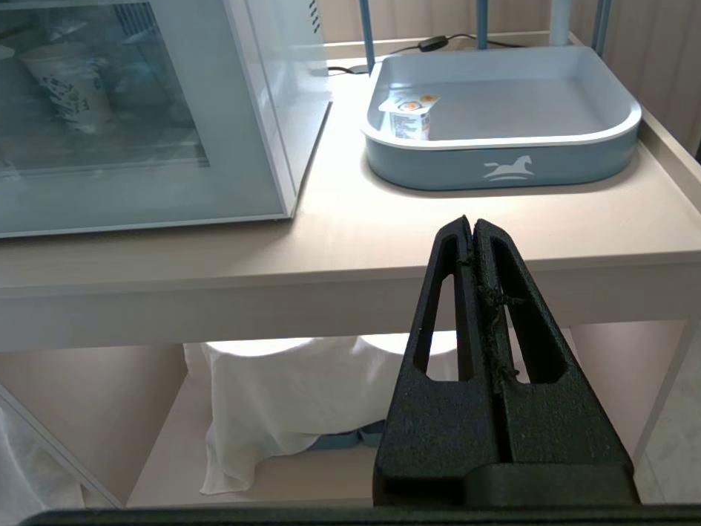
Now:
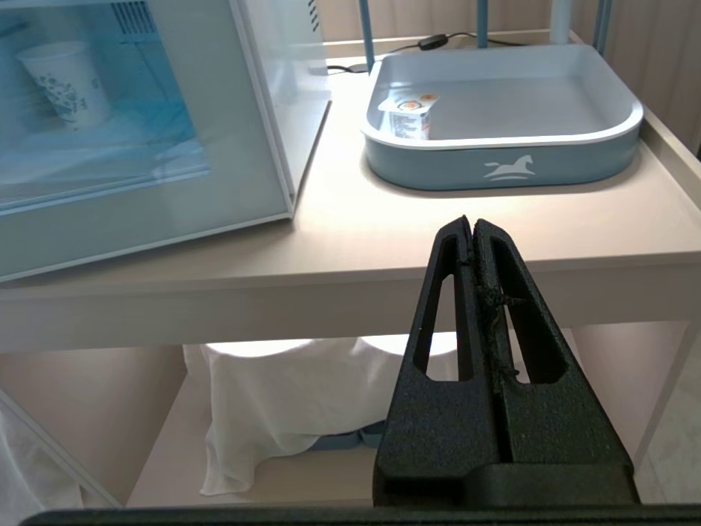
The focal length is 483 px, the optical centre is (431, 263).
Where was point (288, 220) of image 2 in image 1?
[288, 219]
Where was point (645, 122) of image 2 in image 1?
[644, 123]
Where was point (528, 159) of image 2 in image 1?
[527, 159]
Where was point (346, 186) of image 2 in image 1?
[346, 185]
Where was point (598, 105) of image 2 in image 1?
[597, 106]
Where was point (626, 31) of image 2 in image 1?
[625, 33]
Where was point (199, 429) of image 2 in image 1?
[199, 428]
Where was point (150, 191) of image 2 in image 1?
[151, 190]
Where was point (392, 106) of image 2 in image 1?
[392, 107]
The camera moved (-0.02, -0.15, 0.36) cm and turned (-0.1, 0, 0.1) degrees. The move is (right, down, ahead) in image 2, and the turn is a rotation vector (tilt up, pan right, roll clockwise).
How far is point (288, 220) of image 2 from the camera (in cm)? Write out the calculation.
Same point in image 1: (288, 219)
Lens distortion: small
Corrected for the turn = (288, 219) rotated by (0.1, 0, -0.1) degrees = (288, 218)
Disparity in y = 218 - 220 = -2 px, too small to triangulate
Estimated depth ≈ 52.4 cm
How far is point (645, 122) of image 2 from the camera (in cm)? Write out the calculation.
Same point in image 1: (644, 123)
Lens distortion: small
Corrected for the turn = (644, 123) rotated by (0.1, 0, -0.1) degrees = (644, 122)
Disparity in x = 644 - 645 = -1 px, too small to triangulate
Estimated depth ≈ 59.9 cm
